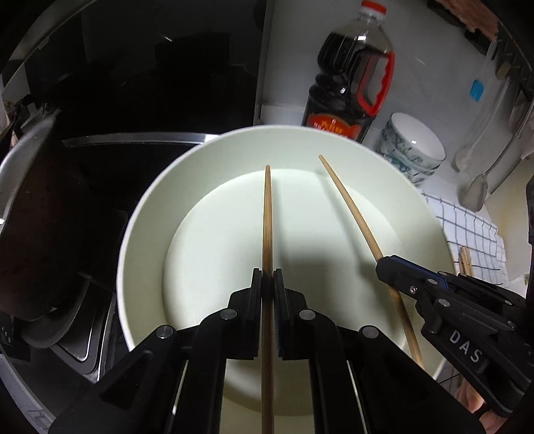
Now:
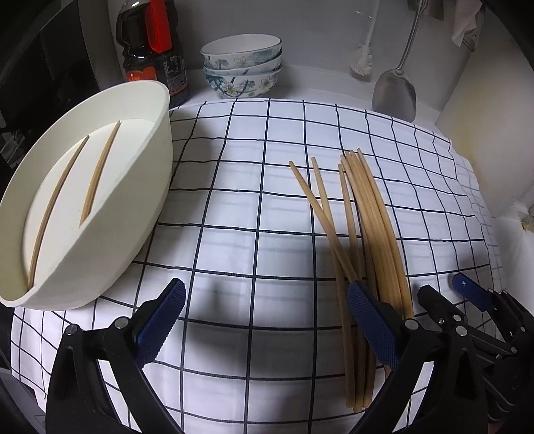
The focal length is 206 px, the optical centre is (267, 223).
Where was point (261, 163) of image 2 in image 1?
hidden
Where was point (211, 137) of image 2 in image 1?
hidden
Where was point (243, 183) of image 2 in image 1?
hidden
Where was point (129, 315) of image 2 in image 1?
hidden
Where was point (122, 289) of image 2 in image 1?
hidden
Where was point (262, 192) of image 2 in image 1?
hidden
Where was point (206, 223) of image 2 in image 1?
hidden
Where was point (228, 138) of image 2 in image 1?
hidden
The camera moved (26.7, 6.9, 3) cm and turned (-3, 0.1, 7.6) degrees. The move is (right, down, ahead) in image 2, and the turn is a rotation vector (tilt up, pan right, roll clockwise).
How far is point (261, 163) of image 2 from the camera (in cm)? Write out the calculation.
Same point in image 1: hidden, so can't triangulate
Depth: about 21.1 cm
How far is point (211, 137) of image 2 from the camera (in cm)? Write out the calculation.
Same point in image 1: hidden, so can't triangulate
Depth: about 22.8 cm
